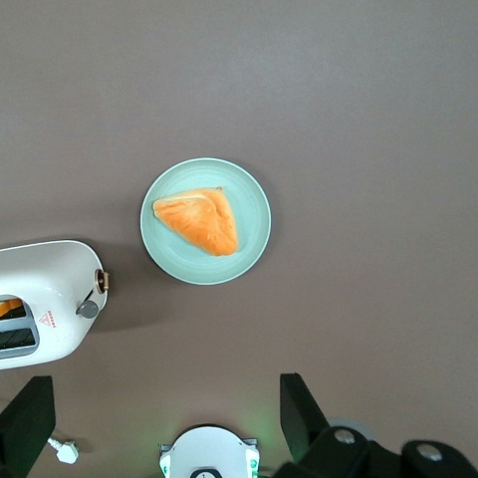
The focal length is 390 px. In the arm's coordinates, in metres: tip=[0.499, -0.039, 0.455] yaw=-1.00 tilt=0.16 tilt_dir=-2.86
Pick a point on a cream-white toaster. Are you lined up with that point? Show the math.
Cream-white toaster: at (61, 279)
Going straight down, the gripper lands at: (201, 195)
Error right in the picture ~ -0.180 m
Error up in the picture ~ -0.086 m
Picture right, in the arm's axes = (cos(yaw), sin(yaw)) = (cos(-1.00), sin(-1.00)) = (0.540, -0.841)
Picture up, in the arm's axes = (-sin(yaw), cos(yaw)) = (0.841, 0.540)
Move = error right * picture right + error up * picture up = -0.180 * (0.540, -0.841) + (-0.086) * (0.841, 0.540) = (-0.170, 0.105) m
New position = tip + move = (0.499, -0.039) + (-0.170, 0.105) = (0.329, 0.066) m
Distance to move = sqrt((-0.170)**2 + 0.105**2) = 0.200 m
Lined up (within 0.02 m)? 0.200 >= 0.02, so no
